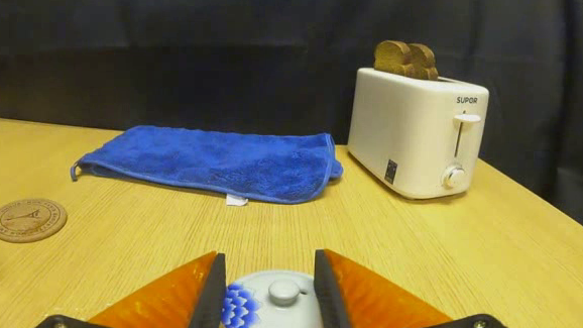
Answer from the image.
Between the round cork coaster at (28, 219) and the white toaster at (418, 131), the one lying at greater depth is the white toaster.
From the look of it, the folded blue towel at (214, 161) is 42 centimeters from the camera.
The vector from the folded blue towel at (214, 161) to the round cork coaster at (28, 219) has a length of 25 centimeters.
Between the surface at (525, 122) and the surface at (200, 236), the nearer to the camera turns out to be the surface at (200, 236).
The camera is separated from the surface at (439, 215) by 36 centimeters.
